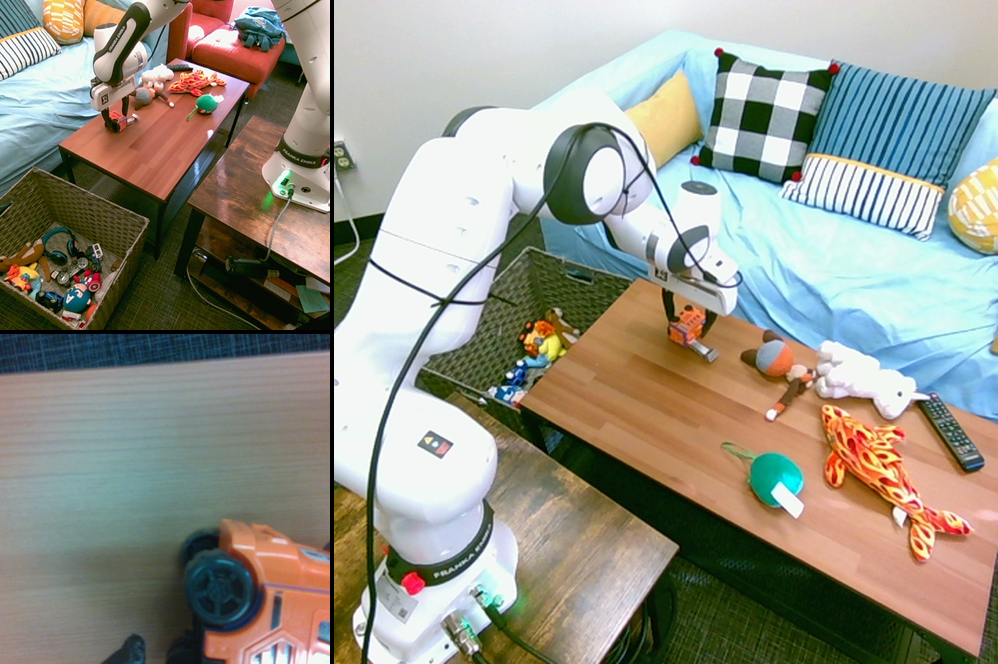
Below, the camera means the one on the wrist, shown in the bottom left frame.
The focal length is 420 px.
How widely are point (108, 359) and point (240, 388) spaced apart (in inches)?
21.49

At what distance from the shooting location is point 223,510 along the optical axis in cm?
17.6

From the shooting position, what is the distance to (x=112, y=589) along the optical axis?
177 mm

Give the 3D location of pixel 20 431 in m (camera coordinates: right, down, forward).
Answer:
(-0.060, -0.028, 0.172)

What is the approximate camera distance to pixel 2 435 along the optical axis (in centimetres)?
17.2

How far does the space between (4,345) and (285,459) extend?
618 mm

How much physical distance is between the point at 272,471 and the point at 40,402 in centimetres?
10.0

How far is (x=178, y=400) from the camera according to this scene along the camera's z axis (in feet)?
0.565

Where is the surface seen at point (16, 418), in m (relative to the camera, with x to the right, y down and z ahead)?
(-0.061, -0.033, 0.172)

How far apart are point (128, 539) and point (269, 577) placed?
67 mm

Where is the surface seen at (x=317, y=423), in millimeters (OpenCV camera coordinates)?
(63, -31, 173)

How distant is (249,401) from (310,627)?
0.092 meters

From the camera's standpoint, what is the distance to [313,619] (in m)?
0.123

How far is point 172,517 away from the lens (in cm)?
17.5

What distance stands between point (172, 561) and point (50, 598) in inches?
2.11

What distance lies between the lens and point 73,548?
17.6 cm

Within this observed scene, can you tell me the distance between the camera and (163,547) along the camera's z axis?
0.578 ft

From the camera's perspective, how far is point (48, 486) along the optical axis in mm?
174
